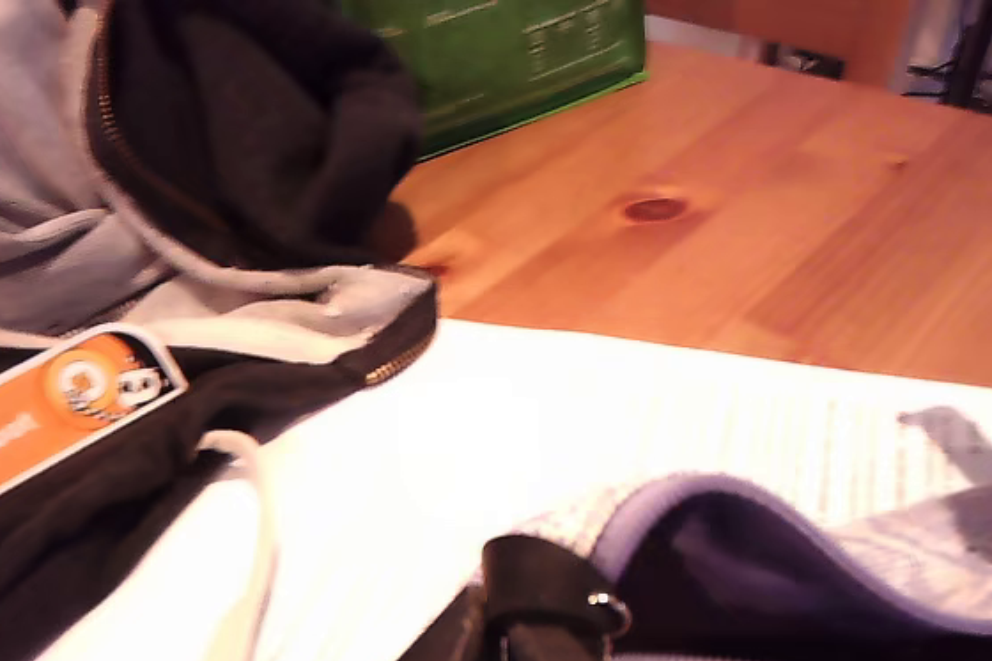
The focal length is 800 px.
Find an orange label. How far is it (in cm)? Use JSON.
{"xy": [38, 426], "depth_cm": 28.8}
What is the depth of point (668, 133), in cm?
41.4
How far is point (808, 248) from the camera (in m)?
0.33
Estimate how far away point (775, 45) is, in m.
0.53
